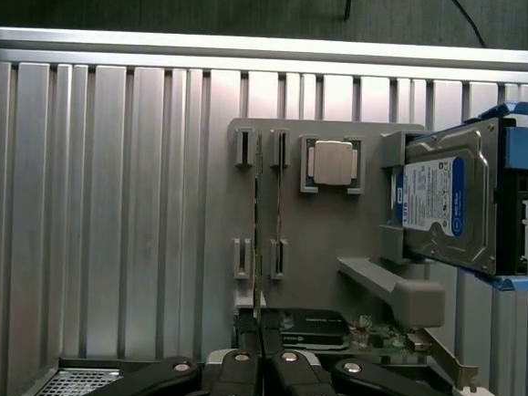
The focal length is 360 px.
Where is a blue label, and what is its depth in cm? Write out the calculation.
Pixel: (458, 163)
Opposite edges: (457, 157), (457, 235)
Size in pixels = 235 − 157 = 78 px
Actual size ≈ 5.7 cm
Depth = focal length × actual size ÷ size in pixels = 360 × 5.7 ÷ 78 = 26.3 cm
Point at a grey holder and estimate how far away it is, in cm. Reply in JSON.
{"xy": [416, 302], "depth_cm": 23.2}
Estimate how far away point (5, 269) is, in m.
0.37
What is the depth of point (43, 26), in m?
1.19
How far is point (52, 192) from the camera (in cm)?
36.9
